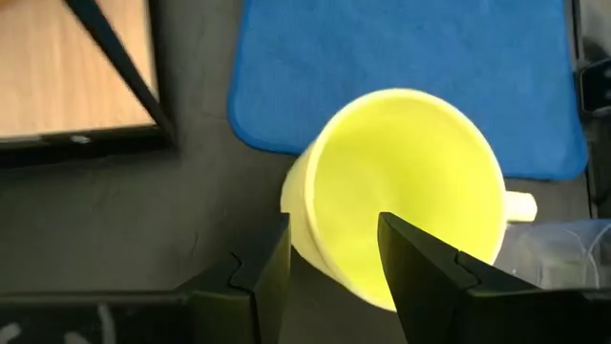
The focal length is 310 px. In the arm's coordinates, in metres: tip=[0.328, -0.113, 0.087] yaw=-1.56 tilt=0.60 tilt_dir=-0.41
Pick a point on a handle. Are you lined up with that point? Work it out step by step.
Handle: pixel (520, 204)
Going straight down, the gripper lands at: (287, 231)
Offset right in the image ~ 0.094 m
Offset up in the image ~ 0.012 m
Image right, in the arm's axes = (cos(yaw), sin(yaw)) = (cos(-1.56), sin(-1.56)) = (0.011, -1.000)
Image up, in the arm's axes = (-sin(yaw), cos(yaw)) = (1.000, 0.011)
Move = offset right * image right + offset up * image up = 0.094 * (0.011, -1.000) + 0.012 * (1.000, 0.011) = (0.013, -0.094) m
Target = tip + move = (0.328, -0.113) + (0.013, -0.094) = (0.341, -0.207) m
Length of the move = sqrt(0.013**2 + (-0.094)**2) = 0.095 m
Lined up (within 0.02 m)? 0.095 >= 0.02, so no
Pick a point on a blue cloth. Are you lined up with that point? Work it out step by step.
Blue cloth: pixel (475, 52)
Going straight down, the gripper lands at: (287, 231)
Offset right in the image ~ 0.150 m
Offset up in the image ~ 0.141 m
Image right, in the arm's axes = (cos(yaw), sin(yaw)) = (cos(-1.56), sin(-1.56)) = (0.011, -1.000)
Image up, in the arm's axes = (-sin(yaw), cos(yaw)) = (1.000, 0.011)
Move = offset right * image right + offset up * image up = 0.150 * (0.011, -1.000) + 0.141 * (1.000, 0.011) = (0.143, -0.148) m
Target = tip + move = (0.328, -0.113) + (0.143, -0.148) = (0.471, -0.261) m
Length of the move = sqrt(0.143**2 + (-0.148)**2) = 0.206 m
Lined up (within 0.02 m)? 0.206 >= 0.02, so no
